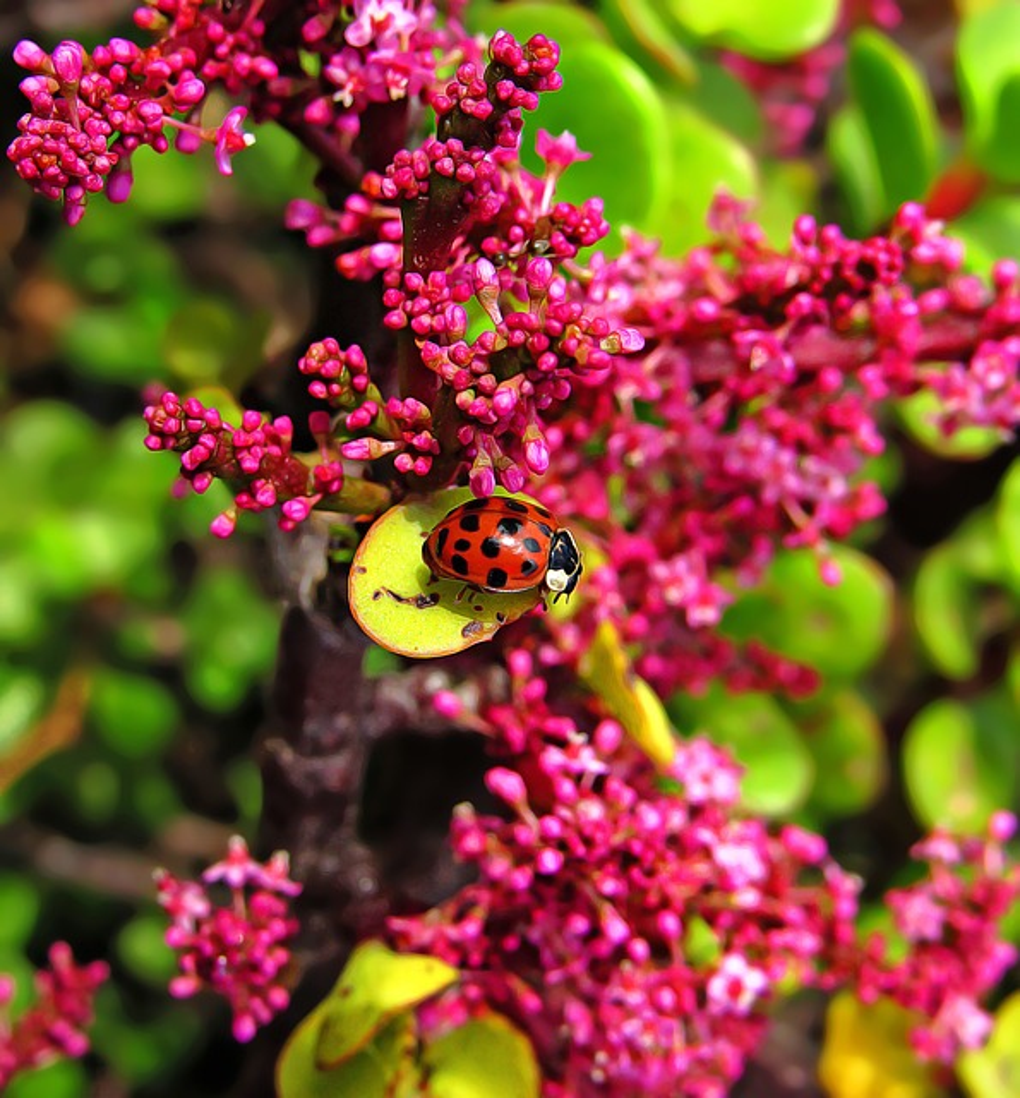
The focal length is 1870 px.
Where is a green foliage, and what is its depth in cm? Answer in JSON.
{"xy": [894, 117], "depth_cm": 10.8}
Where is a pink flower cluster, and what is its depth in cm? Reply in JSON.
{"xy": [630, 908], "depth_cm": 9.5}
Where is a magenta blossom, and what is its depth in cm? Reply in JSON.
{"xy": [234, 934], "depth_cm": 9.2}
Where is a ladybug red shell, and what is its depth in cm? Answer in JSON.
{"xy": [503, 548], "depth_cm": 7.8}
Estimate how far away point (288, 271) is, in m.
0.123
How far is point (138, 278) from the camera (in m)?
0.121
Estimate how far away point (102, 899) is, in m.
0.125
